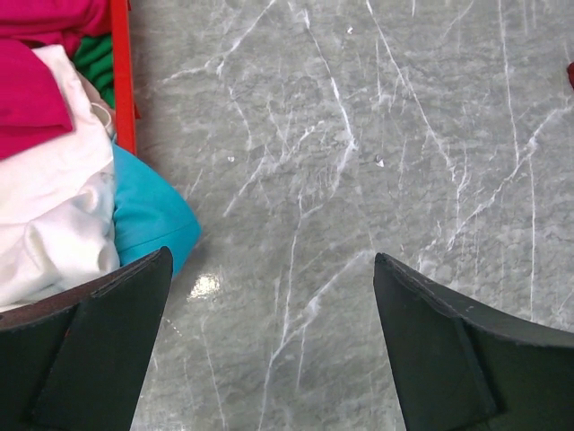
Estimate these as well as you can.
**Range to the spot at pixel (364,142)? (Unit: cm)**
42.5 centimeters

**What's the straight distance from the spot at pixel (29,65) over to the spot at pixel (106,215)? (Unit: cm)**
14.9 centimeters

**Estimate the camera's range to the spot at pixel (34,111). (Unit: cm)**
28.0 centimeters

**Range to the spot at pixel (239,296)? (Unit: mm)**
348 millimeters

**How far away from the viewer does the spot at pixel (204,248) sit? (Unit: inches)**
14.0 inches

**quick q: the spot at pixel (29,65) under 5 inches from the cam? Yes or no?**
no

